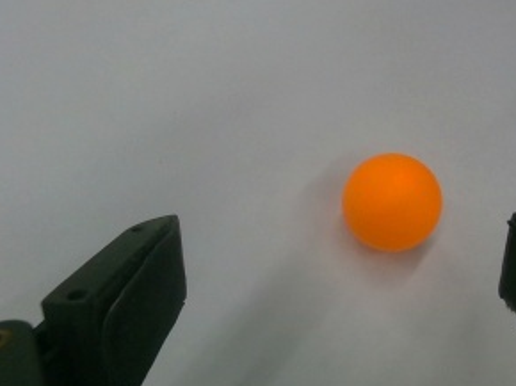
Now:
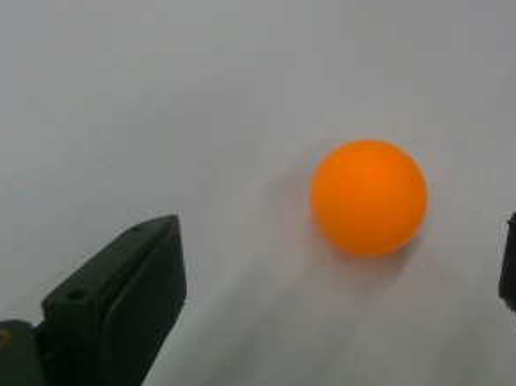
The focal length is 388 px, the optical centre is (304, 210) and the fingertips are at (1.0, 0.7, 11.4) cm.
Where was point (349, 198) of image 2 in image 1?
[376, 202]
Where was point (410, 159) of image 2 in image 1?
[428, 170]
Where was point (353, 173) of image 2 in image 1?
[380, 181]
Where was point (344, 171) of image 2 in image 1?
[371, 180]
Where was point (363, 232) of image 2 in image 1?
[387, 231]
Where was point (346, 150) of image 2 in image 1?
[374, 162]
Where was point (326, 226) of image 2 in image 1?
[355, 227]
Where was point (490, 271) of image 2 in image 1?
[492, 272]
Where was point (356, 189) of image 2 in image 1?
[383, 195]
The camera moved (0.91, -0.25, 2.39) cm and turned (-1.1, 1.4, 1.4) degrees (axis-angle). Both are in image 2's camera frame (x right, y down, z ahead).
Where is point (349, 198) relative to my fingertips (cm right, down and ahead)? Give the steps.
Same point in image 1: (376, 202)
Lens distortion: small
With the camera's turn undone = (376, 202) rotated by (1.1, -1.4, -1.4) degrees = (366, 193)
Disparity in x = 366 - 349 = 17 px
Pixels from centre = 366 - 304 = 62 px
Depth = (focal length * move right - pixels from centre * move ahead) / disparity = (388 * 0.91 - 62 * 2.39) / 17 = (353.08 - 148.18) / 17 = 204.9 / 17 = 12.1 cm
Right of the camera = (x - centre x) * depth / focal length = (349 - 304) * 12.1 / 388 = 1.4 cm
Down from the camera = (y - centre y) * depth / focal length = (198 - 210) * 12.1 / 388 = -0.4 cm
Offset = (right, down, depth) - fingertips = (1.4, -0.4, 12.1) - (1.0, 0.7, 11.4) = (0.4, -1.1, 0.7) cm
Between the fingers? maybe
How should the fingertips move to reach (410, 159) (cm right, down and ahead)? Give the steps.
Same point in image 1: (428, 170)
Lens distortion: small
With the camera's turn undone = (428, 170) rotated by (1.1, -1.4, -1.4) degrees = (417, 160)
Disparity in x = 417 - 410 = 7 px, too small to triangulate
Depth ≈ 12.6 cm
Right of the camera = (x - centre x) * depth / focal length = (410 - 304) * 12.6 / 388 = 3.4 cm
Down from the camera = (y - centre y) * depth / focal length = (159 - 210) * 12.6 / 388 = -1.7 cm
Offset = (right, down, depth) - fingertips = (3.4, -1.7, 12.6) - (1.0, 0.7, 11.4) = (2.4, -2.4, 1.2) cm
Between the fingers? no
